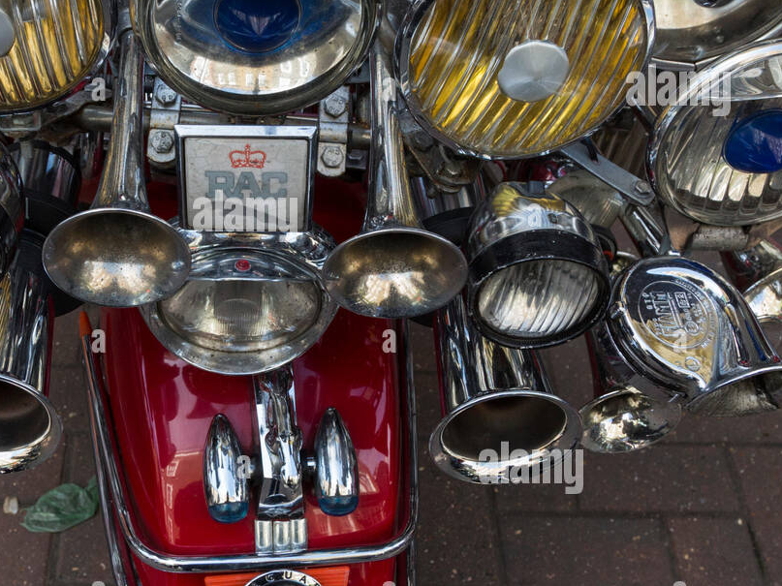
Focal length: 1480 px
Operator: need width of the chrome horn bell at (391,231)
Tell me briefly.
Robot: roughly 3 inches
